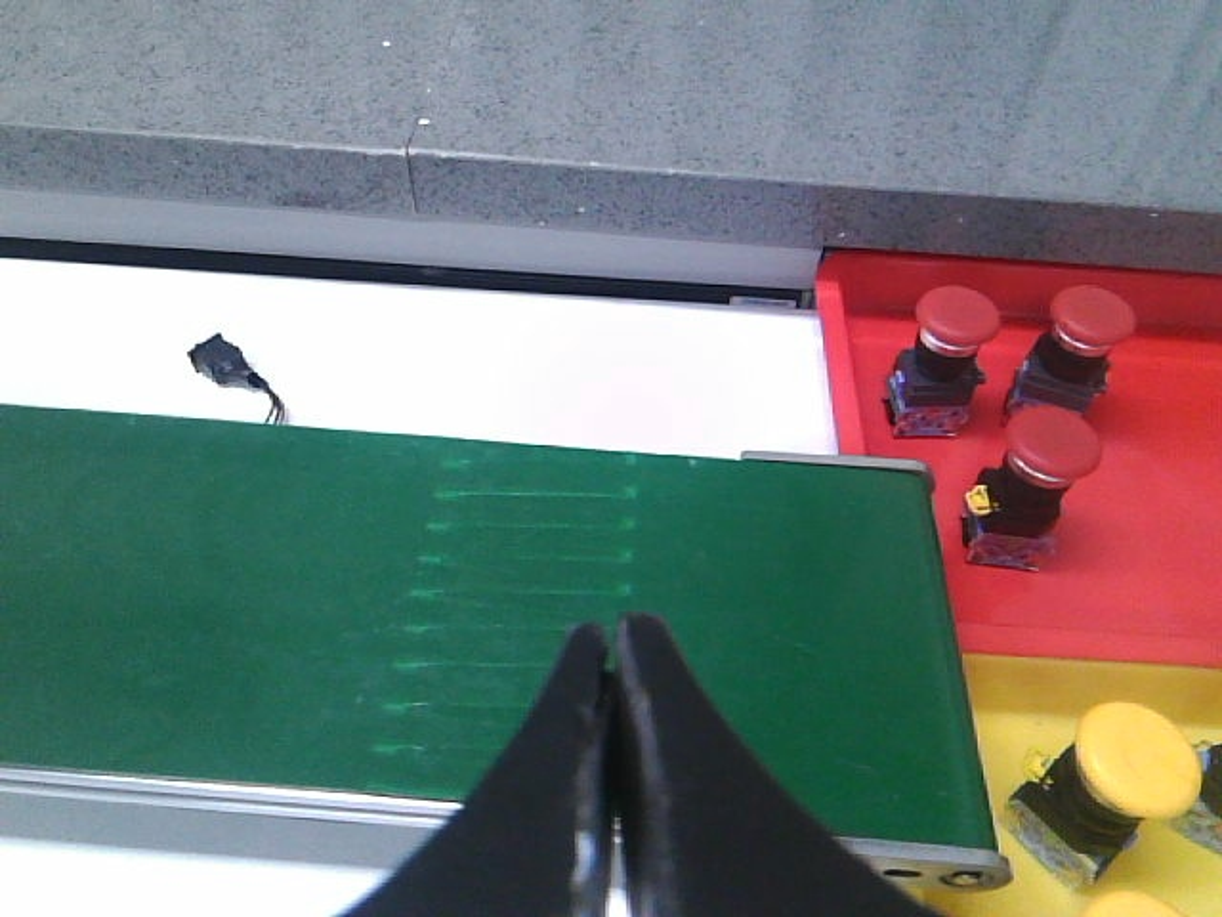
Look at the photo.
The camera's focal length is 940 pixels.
Test: the yellow button at column 1138, row 765 width greater than 20 mm? Return a boolean.
=> True
